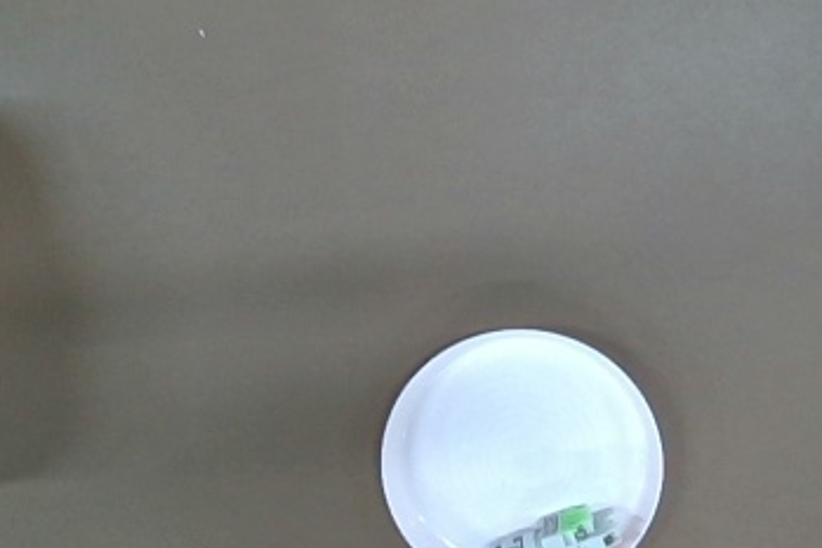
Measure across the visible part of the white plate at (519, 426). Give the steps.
Actual span ~ 18.1 cm
Opposite edges: (382, 464), (660, 464)
Span in pixels = 660 - 382 = 278 px
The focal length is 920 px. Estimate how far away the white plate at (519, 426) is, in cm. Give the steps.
Distance from the camera = focal length * actual span / span in pixels = 920 * 18.1 / 278 = 59.9 cm
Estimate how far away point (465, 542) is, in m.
0.607
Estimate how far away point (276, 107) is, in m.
0.581
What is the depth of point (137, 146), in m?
0.587
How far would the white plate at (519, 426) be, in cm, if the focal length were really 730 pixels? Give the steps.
Distance from the camera = focal length * actual span / span in pixels = 730 * 18.1 / 278 = 47.5 cm
